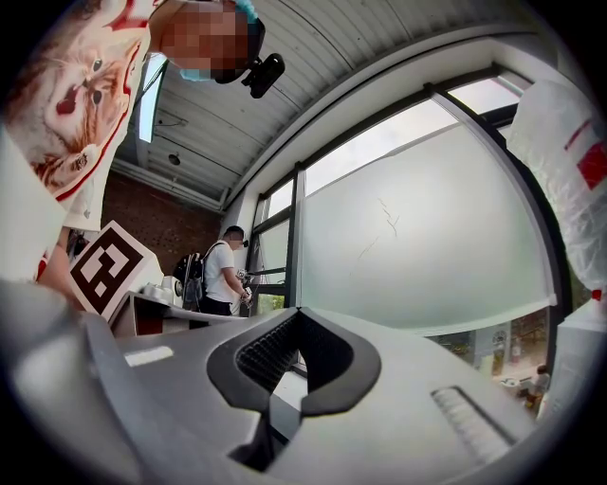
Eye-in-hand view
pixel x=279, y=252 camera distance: 156 cm
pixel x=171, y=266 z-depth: 185 cm
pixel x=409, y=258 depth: 66 cm
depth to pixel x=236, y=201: 228 cm
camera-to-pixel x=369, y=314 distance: 72 cm
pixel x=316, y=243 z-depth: 118 cm
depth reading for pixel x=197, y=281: 98 cm
